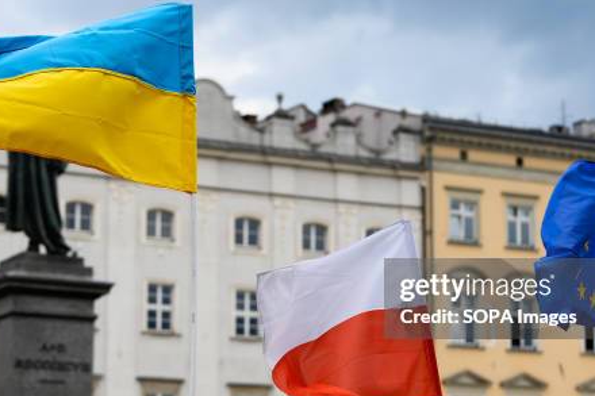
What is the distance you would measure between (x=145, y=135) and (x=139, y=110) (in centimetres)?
23

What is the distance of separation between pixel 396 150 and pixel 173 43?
37722 millimetres

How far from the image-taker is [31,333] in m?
21.1

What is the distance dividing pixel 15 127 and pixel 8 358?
9.15 m

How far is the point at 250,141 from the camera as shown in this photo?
48366mm

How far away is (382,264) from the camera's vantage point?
13836mm

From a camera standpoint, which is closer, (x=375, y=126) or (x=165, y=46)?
(x=165, y=46)

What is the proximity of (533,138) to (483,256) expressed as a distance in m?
4.41

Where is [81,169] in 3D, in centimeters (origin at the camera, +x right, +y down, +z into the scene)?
(-609, -80, 4640)

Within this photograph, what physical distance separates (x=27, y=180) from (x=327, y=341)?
9839 mm

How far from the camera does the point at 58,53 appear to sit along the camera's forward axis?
12896mm

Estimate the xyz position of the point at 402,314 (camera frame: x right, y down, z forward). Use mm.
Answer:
(884, 981, 13840)

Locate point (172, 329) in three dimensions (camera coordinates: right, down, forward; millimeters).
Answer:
(-3534, 3706, 46382)

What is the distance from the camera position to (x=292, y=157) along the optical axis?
48948 mm

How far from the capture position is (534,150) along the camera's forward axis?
53.3 meters

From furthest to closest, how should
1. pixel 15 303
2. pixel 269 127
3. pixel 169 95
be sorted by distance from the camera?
pixel 269 127 → pixel 15 303 → pixel 169 95

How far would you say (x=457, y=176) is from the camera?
51.8 metres

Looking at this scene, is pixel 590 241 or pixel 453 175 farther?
pixel 453 175

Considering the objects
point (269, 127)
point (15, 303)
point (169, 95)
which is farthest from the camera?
point (269, 127)

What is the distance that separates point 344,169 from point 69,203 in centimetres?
881

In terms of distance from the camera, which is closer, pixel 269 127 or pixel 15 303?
pixel 15 303

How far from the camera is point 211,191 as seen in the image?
1877 inches

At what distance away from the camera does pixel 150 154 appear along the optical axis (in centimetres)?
1289
